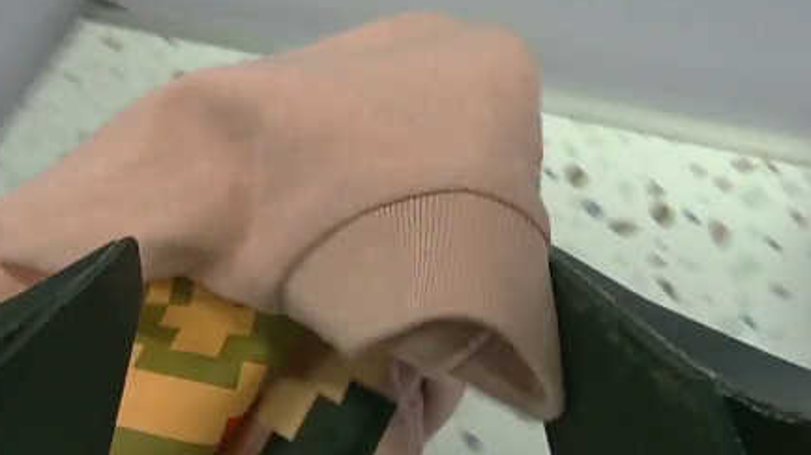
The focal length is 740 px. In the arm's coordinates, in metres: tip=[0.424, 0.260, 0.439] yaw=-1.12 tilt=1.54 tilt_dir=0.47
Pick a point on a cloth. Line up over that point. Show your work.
Cloth: at (338, 190)
Where the gripper would land: (326, 257)
Gap right in the picture ≈ 0.008 m
Gap up in the picture ≈ 0.002 m
Picture right, in the arm's axes = (cos(yaw), sin(yaw)) = (cos(-1.12), sin(-1.12)) = (0.436, -0.900)
Picture up, in the arm's axes = (-sin(yaw), cos(yaw)) = (0.900, 0.436)
Move = gap right × picture right + gap up × picture up = 0.008 × (0.436, -0.900) + 0.002 × (0.900, 0.436) = (0.005, -0.006) m
Goal = tip + move = (0.424, 0.260) + (0.005, -0.006) = (0.429, 0.254) m
Distance to move = √(0.005² + (-0.006)²) = 0.008 m
Lined up before the move (within 0.02 m)? 0.008 < 0.02, so yes
